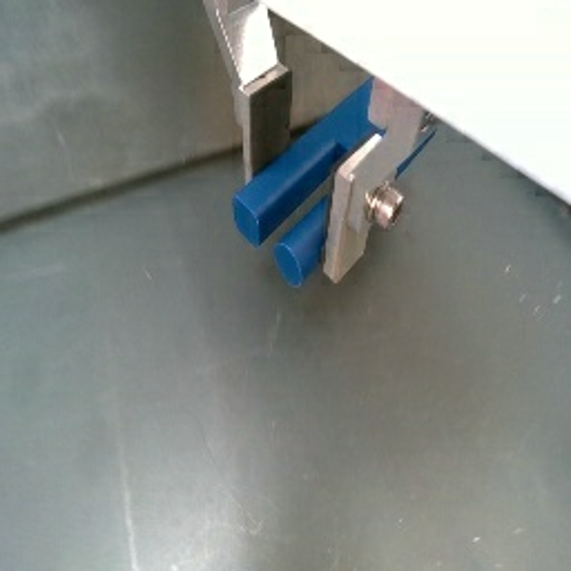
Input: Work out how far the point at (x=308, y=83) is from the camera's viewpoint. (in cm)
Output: 21.3 cm
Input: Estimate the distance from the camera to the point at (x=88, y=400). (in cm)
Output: 14.7 cm
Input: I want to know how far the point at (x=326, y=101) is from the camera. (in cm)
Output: 21.8 cm
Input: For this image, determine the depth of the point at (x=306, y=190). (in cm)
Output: 16.1 cm
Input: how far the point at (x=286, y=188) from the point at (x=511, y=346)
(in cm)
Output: 11.7 cm
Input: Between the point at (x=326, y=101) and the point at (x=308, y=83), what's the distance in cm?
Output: 1.4 cm
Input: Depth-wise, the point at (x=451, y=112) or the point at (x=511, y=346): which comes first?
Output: the point at (x=451, y=112)
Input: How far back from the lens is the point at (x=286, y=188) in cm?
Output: 15.2 cm
